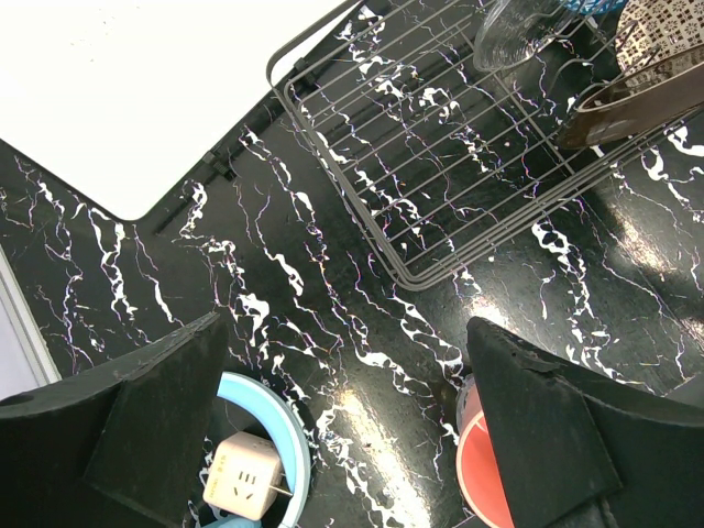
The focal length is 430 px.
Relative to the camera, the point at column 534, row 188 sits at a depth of 0.446 m.
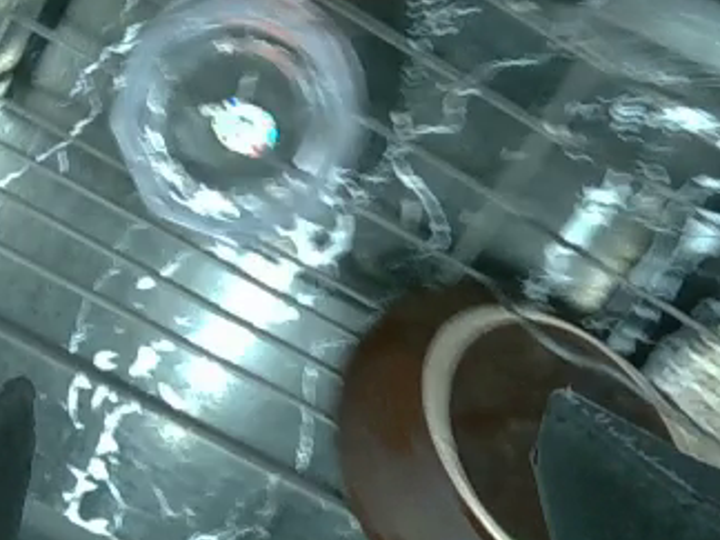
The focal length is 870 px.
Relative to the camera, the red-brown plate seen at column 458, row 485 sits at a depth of 0.262 m.
